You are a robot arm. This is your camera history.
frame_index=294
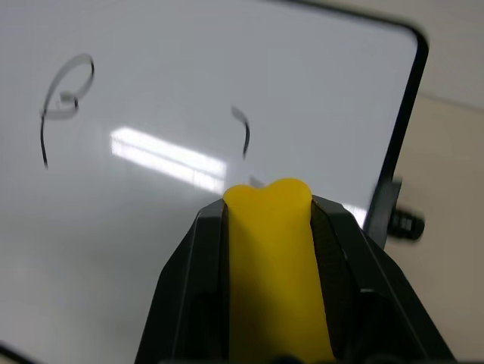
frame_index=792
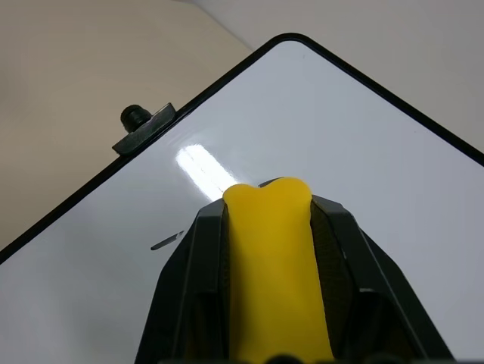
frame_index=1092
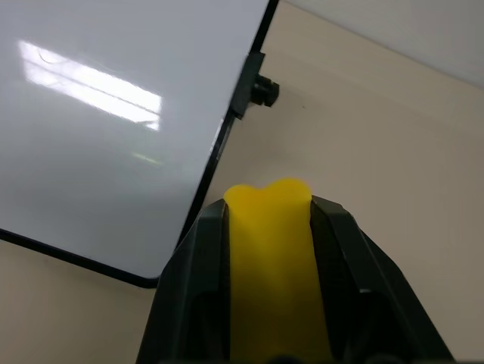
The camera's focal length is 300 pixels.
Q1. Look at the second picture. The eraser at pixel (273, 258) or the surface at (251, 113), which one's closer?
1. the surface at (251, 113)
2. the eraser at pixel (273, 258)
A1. 2

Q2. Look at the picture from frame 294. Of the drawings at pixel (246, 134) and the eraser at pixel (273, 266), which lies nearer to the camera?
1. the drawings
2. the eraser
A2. 2

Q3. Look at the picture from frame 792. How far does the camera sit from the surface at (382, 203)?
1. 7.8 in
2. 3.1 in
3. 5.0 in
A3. 3

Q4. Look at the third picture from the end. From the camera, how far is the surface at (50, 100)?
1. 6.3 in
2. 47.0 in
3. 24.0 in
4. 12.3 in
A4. 1

